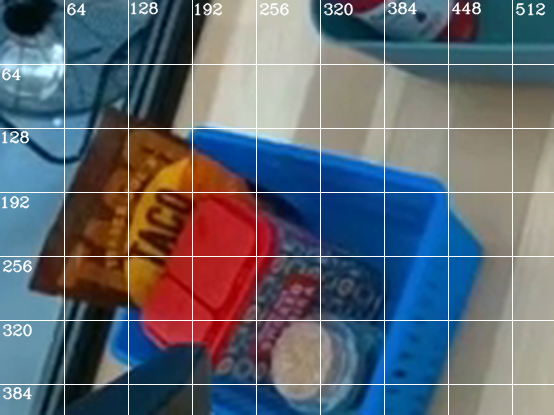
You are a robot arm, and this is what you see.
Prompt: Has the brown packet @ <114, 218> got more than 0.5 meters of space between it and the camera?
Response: Nope.

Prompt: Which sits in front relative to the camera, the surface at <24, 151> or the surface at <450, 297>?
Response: surface at <450, 297>

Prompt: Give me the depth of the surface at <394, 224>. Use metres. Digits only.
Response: 0.391

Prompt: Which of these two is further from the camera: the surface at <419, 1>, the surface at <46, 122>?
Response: surface at <46, 122>

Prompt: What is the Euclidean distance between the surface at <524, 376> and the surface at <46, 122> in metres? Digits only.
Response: 1.858

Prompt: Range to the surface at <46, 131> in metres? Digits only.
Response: 2.118

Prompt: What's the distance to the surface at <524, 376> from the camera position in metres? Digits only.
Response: 0.345

